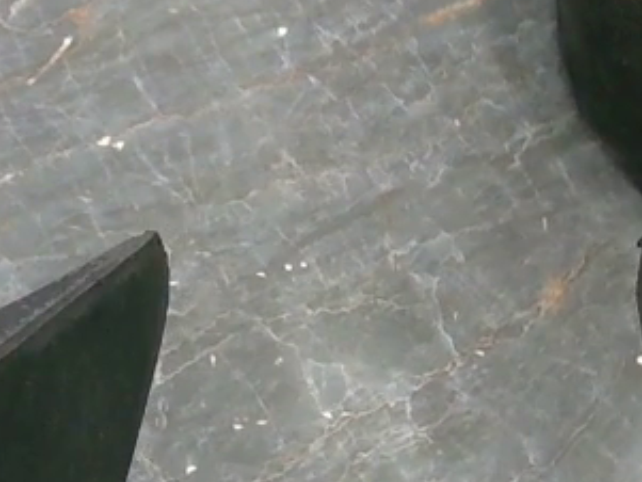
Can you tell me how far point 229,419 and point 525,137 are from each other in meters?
0.212

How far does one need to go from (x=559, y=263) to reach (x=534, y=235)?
0.019 meters

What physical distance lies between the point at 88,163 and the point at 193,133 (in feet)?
0.171

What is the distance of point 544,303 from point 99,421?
32.8cm

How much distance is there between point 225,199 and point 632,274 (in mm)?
215

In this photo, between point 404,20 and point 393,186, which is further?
point 404,20

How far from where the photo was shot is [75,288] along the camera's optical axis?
0.120m

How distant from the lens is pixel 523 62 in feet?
1.509

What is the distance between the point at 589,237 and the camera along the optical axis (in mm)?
432

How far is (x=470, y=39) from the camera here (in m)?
0.461

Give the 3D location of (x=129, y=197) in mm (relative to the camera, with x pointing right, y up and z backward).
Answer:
(-92, 22, -416)

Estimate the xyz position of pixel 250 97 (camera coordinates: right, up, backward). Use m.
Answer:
(-0.036, 0.076, -0.437)

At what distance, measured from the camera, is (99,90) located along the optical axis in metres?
0.431

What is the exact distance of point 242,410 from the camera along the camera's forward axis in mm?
391

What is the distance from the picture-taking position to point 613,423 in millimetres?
404

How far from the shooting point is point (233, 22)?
45.0cm

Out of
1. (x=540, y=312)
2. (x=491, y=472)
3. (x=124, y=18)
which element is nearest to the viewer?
(x=491, y=472)

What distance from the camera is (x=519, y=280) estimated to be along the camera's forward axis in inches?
16.58

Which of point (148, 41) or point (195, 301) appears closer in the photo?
point (195, 301)

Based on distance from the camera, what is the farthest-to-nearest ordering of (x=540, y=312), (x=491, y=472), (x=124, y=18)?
(x=124, y=18) > (x=540, y=312) > (x=491, y=472)

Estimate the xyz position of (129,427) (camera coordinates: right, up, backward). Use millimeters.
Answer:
(-30, -29, -138)

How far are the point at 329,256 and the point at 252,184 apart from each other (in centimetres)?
5.3

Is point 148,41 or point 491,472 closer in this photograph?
point 491,472
